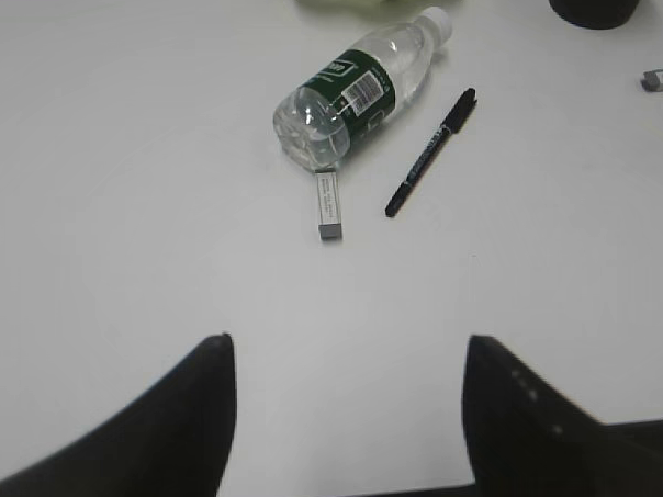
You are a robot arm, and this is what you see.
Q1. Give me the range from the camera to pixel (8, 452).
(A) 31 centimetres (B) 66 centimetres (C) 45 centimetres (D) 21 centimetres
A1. (A)

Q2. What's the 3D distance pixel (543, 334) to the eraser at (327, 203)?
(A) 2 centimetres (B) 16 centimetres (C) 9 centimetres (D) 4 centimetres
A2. (B)

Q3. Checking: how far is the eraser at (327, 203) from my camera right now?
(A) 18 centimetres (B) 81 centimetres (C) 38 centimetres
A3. (C)

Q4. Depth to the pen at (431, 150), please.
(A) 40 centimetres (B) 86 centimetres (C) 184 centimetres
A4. (A)

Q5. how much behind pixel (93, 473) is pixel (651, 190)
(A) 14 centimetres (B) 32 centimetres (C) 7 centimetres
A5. (B)

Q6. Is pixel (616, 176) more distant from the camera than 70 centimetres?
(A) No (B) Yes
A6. (A)

